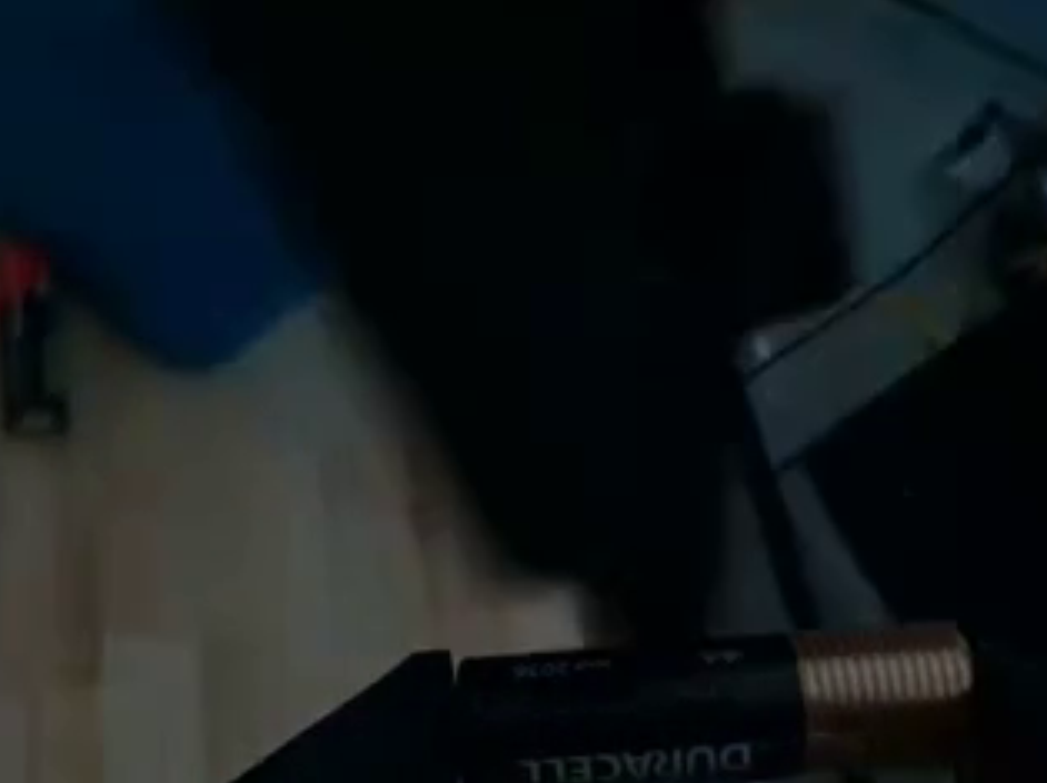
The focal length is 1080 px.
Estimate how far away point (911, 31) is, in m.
2.926
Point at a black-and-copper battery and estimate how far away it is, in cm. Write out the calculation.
Location: (765, 708)
Edge pixels: (461, 732), (969, 693)
Apparent size = sqrt((969 - 461)^2 + (732 - 693)^2) = 509 px
True size: about 4.6 cm
Depth = focal length * true size / apparent size = 1080 * 4.6 / 509 = 9.8 cm
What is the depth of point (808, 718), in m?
0.095
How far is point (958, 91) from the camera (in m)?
2.917
